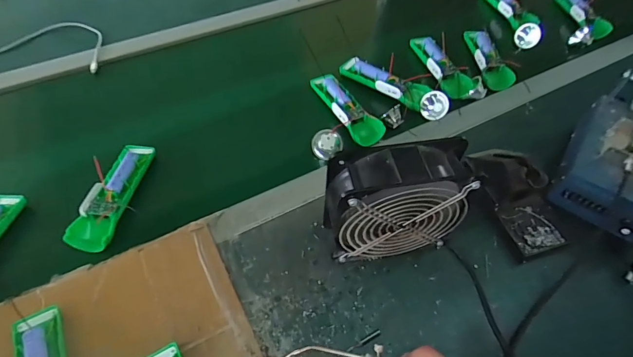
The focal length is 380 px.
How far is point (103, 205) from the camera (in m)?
0.490
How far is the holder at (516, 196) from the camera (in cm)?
49.3
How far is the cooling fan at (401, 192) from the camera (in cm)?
42.6
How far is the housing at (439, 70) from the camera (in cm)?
65.5
